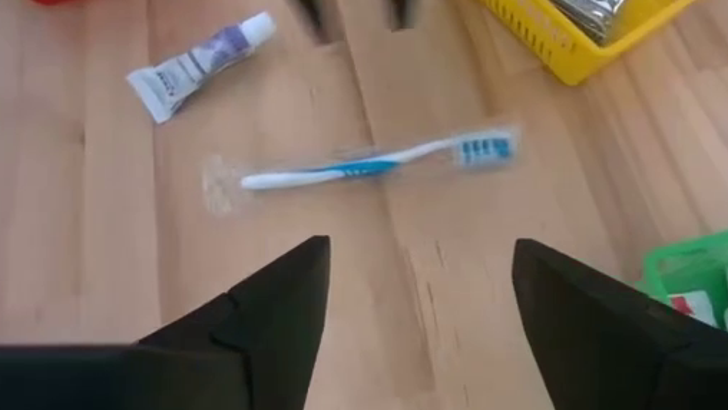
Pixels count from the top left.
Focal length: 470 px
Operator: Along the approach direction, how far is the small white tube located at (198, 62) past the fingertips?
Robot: 20.0 cm.
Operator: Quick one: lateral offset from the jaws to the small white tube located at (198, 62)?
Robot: Left by 12.9 cm.
